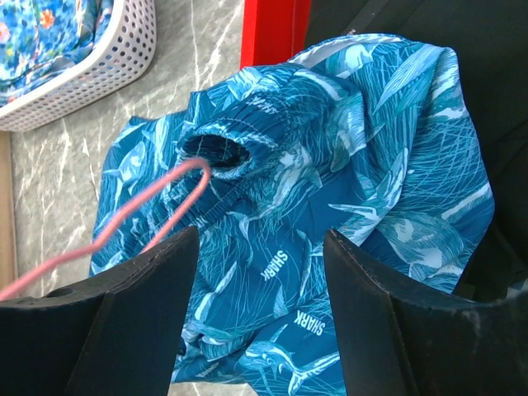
Say someone nudges the fabric located at (349, 138) straight away from the middle of the picture. Would it slide left or right?
Options: right | left
right

After exchanging the two side halves of this picture, would the right half contain the part of the white basket located at (121, 57)?
Options: yes | no
yes

If a hand at the photo's centre reaches for the white basket located at (121, 57), does it go right or left?
Options: right | left
left

Suppose a camera move to centre the fabric located at (349, 138) is too small. Which side of centre will the fabric located at (349, 138) still be on, left or right?
Options: left | right
right

